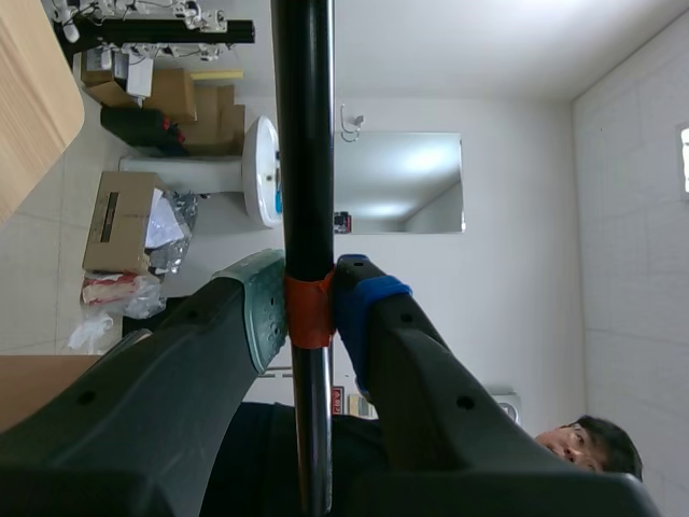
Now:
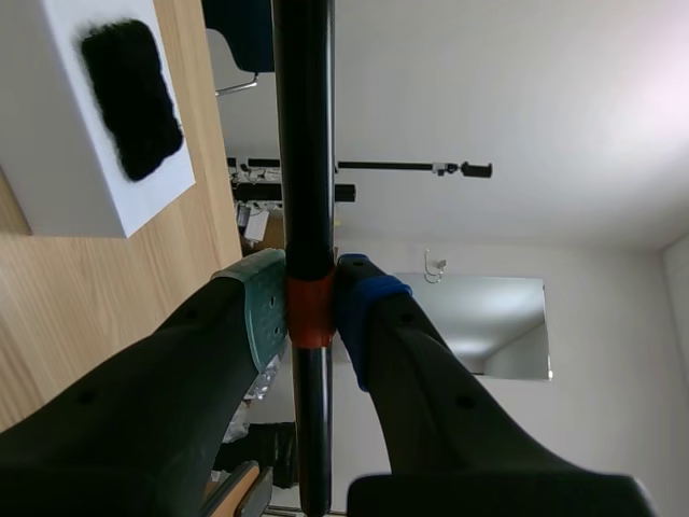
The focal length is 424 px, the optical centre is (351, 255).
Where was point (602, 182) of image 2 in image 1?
[525, 22]
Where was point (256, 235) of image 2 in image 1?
[142, 90]
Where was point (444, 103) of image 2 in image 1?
out of view
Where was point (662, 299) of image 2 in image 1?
[568, 152]
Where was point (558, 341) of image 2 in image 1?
[471, 197]
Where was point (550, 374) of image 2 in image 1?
[463, 226]
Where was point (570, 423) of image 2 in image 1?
[478, 271]
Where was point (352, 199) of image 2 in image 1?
[251, 40]
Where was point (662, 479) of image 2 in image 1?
[549, 309]
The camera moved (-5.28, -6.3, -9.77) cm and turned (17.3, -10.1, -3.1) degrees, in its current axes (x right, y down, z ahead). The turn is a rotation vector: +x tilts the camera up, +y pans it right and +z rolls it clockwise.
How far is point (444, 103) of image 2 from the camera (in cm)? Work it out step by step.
Match in image 1: out of view, so can't triangulate
Depth by eye ≈ 164.5 cm
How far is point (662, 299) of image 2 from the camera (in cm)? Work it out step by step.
Match in image 1: (568, 152)
Lens distortion: small
Without the rotation = (568, 152) rotated by (-17.3, 10.1, 3.1) degrees = (668, 293)
Shift in x = 668 − 662 = 6 px, too small to triangulate
Depth by eye ≈ 257.1 cm
